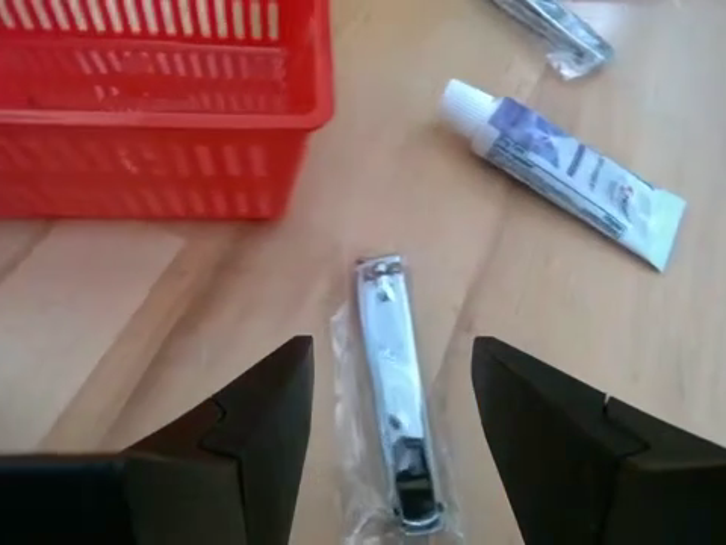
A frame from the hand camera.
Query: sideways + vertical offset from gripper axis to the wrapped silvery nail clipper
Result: 1 mm to the left and 21 mm down, roughly.
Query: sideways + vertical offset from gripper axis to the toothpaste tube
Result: 66 mm to the right and 33 mm up, roughly.
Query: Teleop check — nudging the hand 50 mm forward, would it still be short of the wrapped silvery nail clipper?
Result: no
